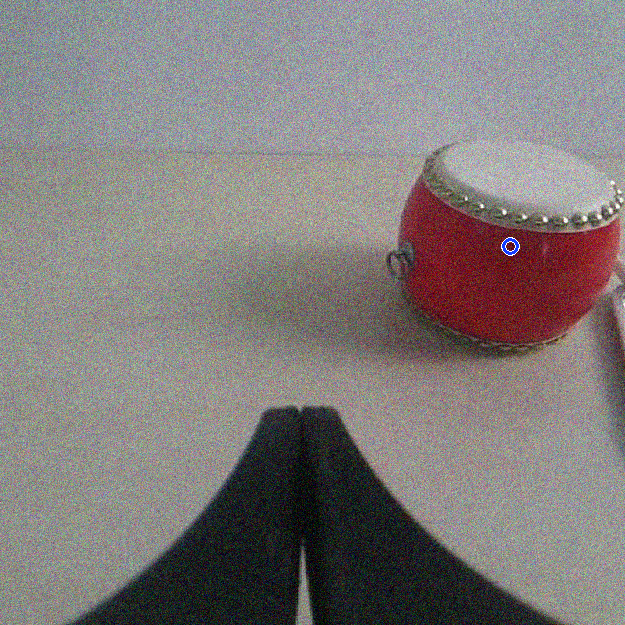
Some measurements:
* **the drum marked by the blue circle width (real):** 13.4 centimeters
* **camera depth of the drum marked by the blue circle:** 37.5 centimeters
